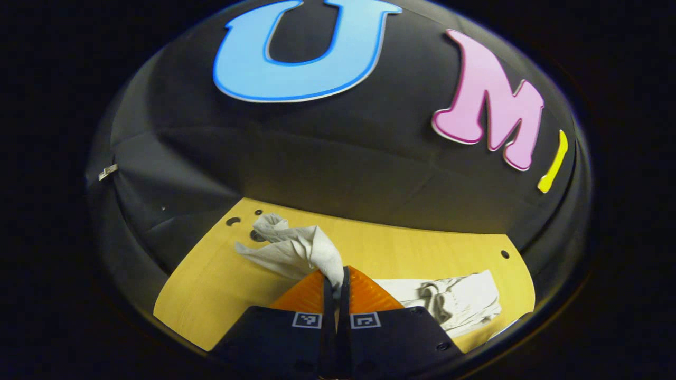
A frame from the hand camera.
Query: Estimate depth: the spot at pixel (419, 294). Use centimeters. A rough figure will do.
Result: 25cm from the camera.
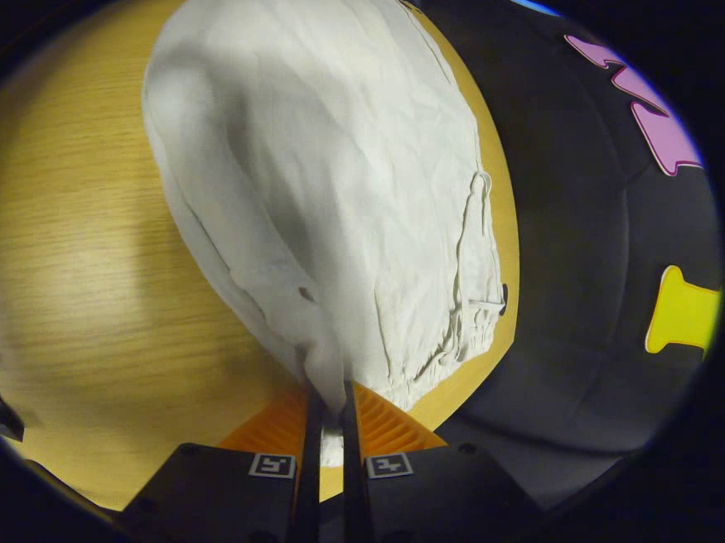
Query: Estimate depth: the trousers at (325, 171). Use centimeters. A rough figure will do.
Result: 13cm from the camera.
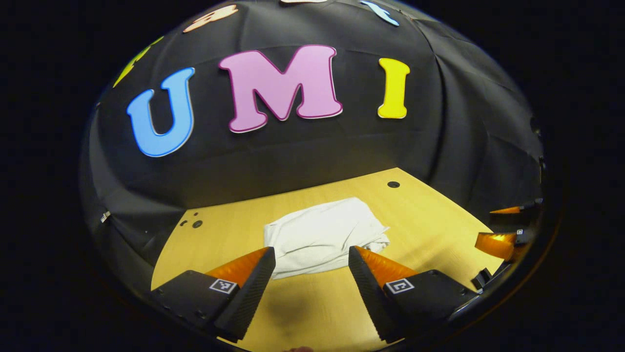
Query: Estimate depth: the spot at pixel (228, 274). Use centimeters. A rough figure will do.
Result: 8cm from the camera.
